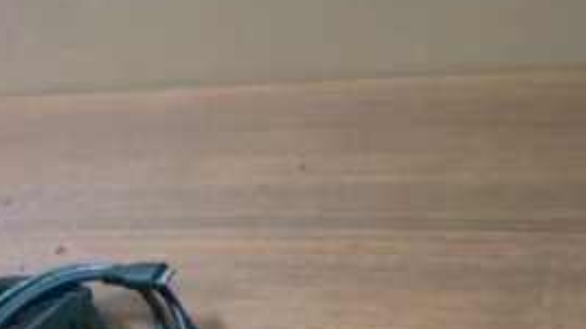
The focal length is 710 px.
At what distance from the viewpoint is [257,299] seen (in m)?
0.424

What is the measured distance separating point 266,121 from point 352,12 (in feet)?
0.409

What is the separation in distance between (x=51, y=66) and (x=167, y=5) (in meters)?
0.160

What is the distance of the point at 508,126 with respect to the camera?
1.720ft

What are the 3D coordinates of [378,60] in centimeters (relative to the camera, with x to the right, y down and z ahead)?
(8.0, -9.6, 65.1)

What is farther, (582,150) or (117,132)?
(117,132)

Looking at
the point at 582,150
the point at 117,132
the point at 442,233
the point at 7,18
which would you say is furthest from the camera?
the point at 7,18

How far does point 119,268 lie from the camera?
1.379 ft

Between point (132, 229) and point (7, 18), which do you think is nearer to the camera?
point (132, 229)

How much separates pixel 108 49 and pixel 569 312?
1.790 ft

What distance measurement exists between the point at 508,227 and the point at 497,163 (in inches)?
2.93

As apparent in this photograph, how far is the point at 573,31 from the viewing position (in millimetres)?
572

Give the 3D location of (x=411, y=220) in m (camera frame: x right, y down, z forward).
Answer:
(0.076, 0.035, 0.452)

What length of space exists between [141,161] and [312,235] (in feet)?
0.671

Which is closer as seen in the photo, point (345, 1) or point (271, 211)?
point (271, 211)

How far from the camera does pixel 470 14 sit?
0.597 m

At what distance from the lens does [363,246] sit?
1.442ft

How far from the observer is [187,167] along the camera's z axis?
58.3 centimetres

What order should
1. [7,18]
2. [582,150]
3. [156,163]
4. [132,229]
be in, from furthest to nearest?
[7,18] → [156,163] → [132,229] → [582,150]

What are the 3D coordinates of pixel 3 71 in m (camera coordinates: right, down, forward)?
(-0.295, -0.101, 0.810)

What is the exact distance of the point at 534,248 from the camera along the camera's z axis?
0.398 meters

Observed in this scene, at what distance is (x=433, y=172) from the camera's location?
0.494 metres

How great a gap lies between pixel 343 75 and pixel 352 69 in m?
0.011
